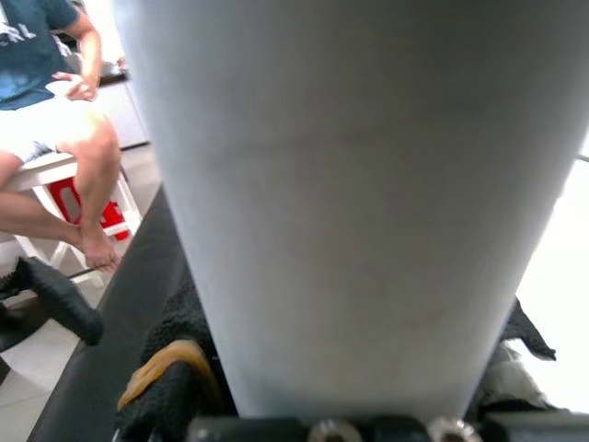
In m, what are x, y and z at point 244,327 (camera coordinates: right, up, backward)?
(-0.009, -0.020, -0.067)

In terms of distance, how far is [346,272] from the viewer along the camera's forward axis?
56 mm

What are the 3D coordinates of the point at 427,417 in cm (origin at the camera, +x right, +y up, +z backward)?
(2.6, -4.0, -7.3)

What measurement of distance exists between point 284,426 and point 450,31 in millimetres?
60

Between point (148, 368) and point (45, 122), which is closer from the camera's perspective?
point (148, 368)

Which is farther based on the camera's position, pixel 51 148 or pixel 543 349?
pixel 51 148

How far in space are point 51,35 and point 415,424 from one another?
4.134 feet

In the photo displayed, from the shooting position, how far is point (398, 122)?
0.152 ft

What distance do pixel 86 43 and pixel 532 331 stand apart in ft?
4.250

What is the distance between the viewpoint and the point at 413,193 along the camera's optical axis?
0.164ft

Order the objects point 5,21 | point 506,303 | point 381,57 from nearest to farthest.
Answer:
point 381,57 < point 506,303 < point 5,21

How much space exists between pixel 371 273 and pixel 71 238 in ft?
4.017

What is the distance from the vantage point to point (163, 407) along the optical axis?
2.49 inches

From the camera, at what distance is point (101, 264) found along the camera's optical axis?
1.157 meters

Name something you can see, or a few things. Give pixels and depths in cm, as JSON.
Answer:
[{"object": "person", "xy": [45, 111], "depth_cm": 98.9}, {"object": "leg", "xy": [359, 203], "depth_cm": 5.1}]

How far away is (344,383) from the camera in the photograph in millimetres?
68

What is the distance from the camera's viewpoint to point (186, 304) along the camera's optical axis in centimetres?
7.4

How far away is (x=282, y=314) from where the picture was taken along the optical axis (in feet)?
0.204
